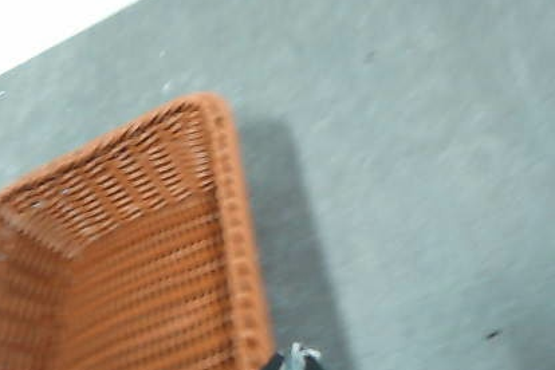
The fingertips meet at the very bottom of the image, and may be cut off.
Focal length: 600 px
Prompt: How much do the fingers need to go left or right to get in line with the basket near x=102, y=318?
Response: left by 0.121 m

Prompt: Teleop check — nudging the hand 0.09 m forward, would it still be short of the basket near x=102, y=318?
Response: yes

